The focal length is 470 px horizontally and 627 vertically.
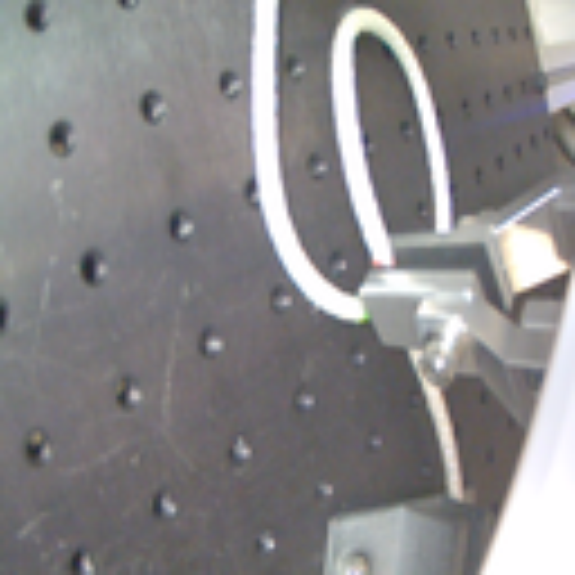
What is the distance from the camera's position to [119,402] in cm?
11.1

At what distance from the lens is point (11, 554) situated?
0.09m

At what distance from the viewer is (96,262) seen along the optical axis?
0.11m

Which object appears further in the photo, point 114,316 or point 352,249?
point 352,249

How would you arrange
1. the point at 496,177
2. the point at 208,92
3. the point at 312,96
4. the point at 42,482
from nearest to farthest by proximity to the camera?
the point at 42,482 → the point at 208,92 → the point at 312,96 → the point at 496,177

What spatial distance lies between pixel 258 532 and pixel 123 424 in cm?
4.9

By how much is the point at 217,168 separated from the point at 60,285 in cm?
4.9

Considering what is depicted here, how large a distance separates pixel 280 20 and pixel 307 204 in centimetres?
4.5

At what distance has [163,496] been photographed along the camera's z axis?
117mm

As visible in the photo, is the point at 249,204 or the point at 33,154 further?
the point at 249,204

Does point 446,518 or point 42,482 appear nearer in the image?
point 42,482

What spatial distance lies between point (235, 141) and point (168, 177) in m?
0.02

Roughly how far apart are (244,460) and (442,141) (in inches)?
5.09

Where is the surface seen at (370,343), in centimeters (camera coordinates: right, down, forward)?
(3.0, 1.5, 16.1)

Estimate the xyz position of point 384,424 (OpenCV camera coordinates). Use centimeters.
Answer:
(3.6, 3.7, 16.5)

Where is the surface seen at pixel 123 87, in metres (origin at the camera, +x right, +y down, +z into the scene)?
(-0.040, -0.038, 0.111)

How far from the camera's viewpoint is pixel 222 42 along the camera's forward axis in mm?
128

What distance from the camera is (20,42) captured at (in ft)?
0.31

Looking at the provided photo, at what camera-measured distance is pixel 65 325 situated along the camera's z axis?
0.334 ft

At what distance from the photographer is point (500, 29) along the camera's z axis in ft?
0.76

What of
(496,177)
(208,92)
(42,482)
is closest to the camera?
(42,482)

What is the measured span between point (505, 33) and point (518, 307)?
0.12 meters

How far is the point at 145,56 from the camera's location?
0.11 m
